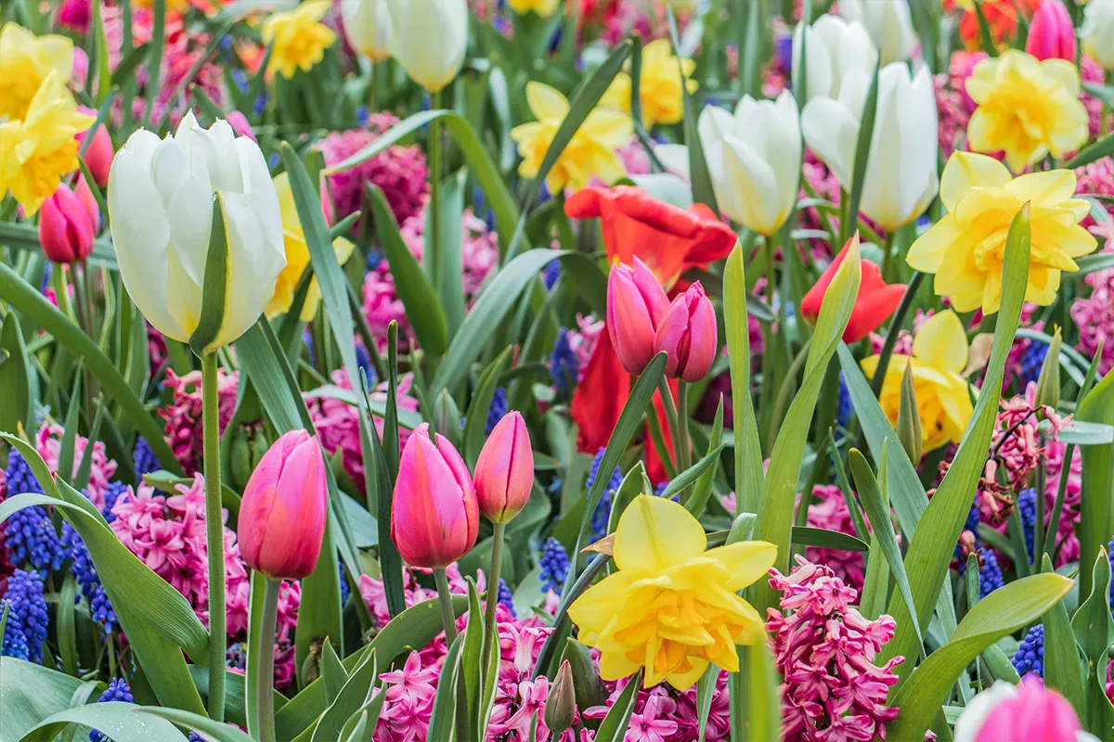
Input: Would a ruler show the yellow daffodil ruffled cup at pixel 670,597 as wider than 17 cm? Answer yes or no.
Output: no
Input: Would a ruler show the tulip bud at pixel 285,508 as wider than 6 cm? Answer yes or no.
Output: no
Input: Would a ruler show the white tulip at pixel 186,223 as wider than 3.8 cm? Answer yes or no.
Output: yes
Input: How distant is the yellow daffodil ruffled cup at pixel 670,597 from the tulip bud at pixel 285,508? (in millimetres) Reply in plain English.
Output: As the crow flies, the tulip bud at pixel 285,508 to the yellow daffodil ruffled cup at pixel 670,597 is 138 mm.
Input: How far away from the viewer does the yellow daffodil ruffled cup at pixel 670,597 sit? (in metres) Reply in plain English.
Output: The range from the camera to the yellow daffodil ruffled cup at pixel 670,597 is 0.603 m.
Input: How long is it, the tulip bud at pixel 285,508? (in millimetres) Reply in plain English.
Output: The longest measurement of the tulip bud at pixel 285,508 is around 53 mm.
